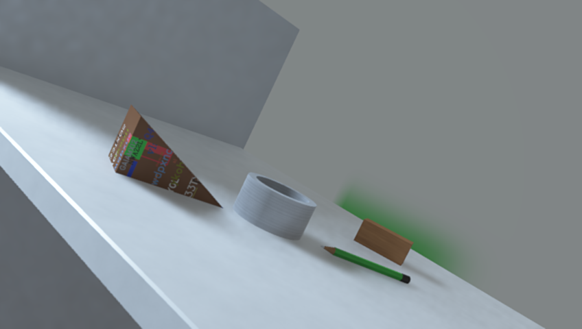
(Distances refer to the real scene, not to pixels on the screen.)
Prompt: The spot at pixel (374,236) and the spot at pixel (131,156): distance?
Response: 16.4 in

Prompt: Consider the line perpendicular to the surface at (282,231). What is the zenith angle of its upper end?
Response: 90 degrees

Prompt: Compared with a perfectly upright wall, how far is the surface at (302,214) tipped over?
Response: 0 degrees

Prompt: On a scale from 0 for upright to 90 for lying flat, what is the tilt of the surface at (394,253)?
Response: 0 degrees

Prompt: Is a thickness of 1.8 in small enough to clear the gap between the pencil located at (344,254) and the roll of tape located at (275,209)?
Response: no

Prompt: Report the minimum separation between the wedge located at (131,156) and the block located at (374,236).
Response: 10.6 in

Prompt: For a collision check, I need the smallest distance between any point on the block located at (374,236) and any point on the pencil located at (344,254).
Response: 3.8 in

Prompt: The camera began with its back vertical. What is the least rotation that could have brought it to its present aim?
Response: 5 degrees

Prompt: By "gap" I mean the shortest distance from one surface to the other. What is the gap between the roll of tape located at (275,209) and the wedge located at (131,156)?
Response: 0.7 in

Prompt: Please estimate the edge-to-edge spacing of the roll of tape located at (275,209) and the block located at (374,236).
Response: 6.4 in

